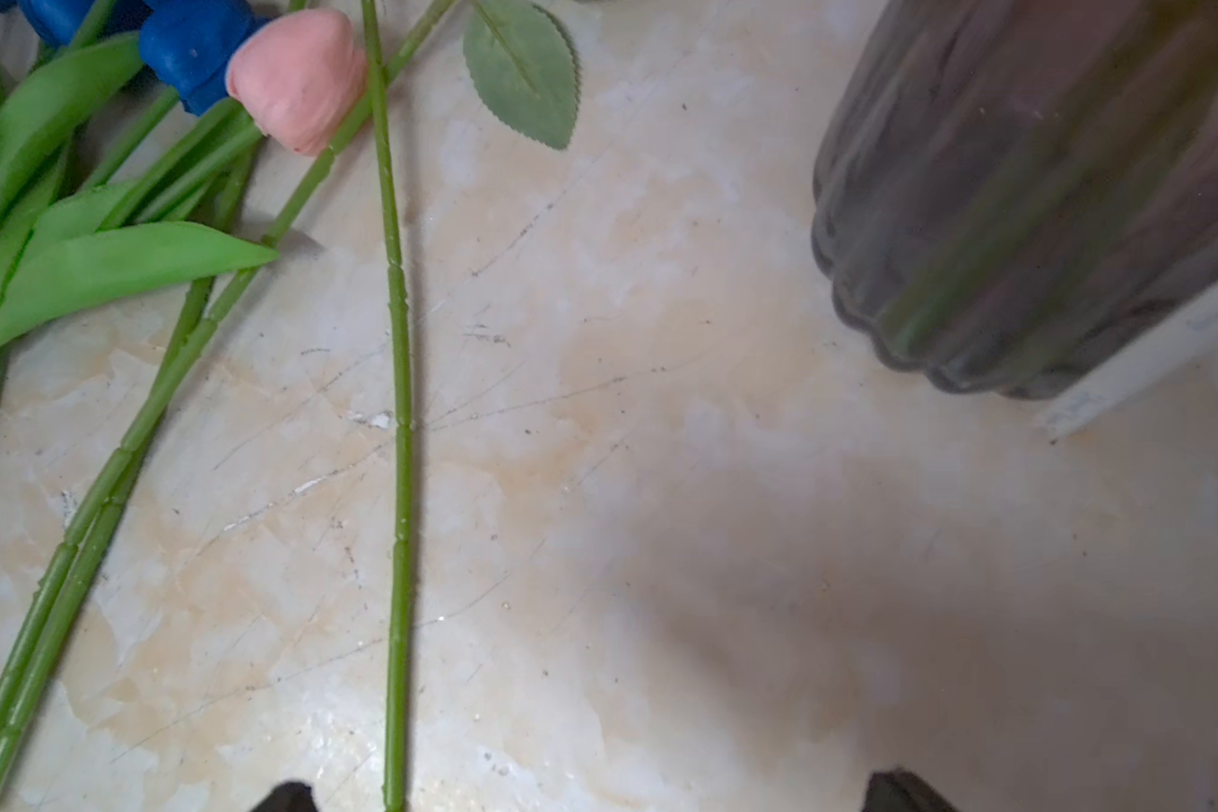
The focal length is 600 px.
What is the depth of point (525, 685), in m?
0.18
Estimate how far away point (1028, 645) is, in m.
0.17
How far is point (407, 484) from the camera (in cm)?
19.4
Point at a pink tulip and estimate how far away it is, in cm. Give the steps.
Position in the image: (300, 67)
Edges: (260, 128), (340, 12)
Apparent span = sqrt((340 - 260)^2 + (128 - 12)^2) = 141 px
True span: about 4.4 cm
Depth = focal length * true span / apparent span = 600 * 4.4 / 141 = 18.7 cm
